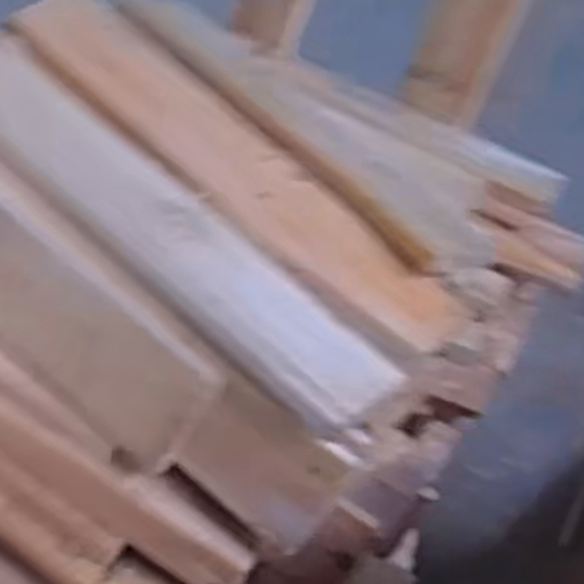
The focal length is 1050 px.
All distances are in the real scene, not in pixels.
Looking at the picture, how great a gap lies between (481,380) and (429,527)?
1580 millimetres

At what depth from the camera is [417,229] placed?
873 mm

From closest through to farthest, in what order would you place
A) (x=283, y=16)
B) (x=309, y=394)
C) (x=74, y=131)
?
(x=309, y=394)
(x=74, y=131)
(x=283, y=16)

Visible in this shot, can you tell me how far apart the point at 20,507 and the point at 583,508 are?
1810mm

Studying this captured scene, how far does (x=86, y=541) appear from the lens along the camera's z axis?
0.750 metres

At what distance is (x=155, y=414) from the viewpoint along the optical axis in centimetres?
73.9

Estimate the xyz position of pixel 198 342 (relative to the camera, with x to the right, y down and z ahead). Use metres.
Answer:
(-0.066, 0.036, 0.735)

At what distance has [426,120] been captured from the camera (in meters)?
1.091

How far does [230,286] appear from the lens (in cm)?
75.0

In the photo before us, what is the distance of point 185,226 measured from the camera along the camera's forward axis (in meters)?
0.779

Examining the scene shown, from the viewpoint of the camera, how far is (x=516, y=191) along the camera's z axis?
3.463 ft

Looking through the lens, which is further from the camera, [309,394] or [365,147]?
[365,147]

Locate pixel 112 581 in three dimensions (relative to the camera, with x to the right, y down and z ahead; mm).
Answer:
(-130, 211, 762)

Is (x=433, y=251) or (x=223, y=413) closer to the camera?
(x=223, y=413)

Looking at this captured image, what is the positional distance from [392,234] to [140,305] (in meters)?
0.229

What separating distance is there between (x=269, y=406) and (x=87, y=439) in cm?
14.3

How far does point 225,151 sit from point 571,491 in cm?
170.4

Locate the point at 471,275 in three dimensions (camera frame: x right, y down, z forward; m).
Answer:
(0.156, -0.014, 0.928)

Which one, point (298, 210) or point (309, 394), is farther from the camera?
point (298, 210)

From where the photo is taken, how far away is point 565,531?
2.357 meters

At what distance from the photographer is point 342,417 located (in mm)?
702

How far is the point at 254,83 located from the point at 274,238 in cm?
21.7

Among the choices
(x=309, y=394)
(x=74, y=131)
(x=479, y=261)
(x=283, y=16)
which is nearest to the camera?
(x=309, y=394)
